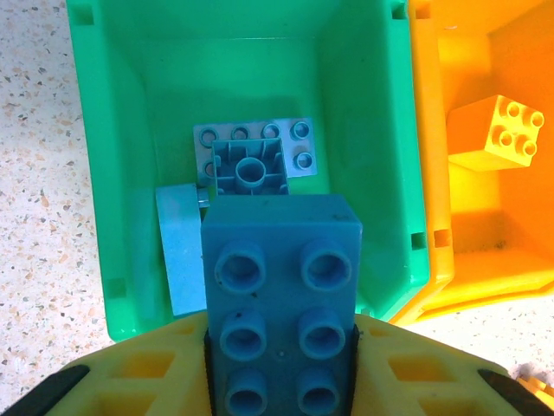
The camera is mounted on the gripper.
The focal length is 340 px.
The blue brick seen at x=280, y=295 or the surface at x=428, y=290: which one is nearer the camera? The blue brick seen at x=280, y=295
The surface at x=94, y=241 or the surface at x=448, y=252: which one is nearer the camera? The surface at x=448, y=252
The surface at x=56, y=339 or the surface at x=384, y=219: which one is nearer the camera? The surface at x=384, y=219
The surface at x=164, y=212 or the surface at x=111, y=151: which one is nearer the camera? The surface at x=111, y=151
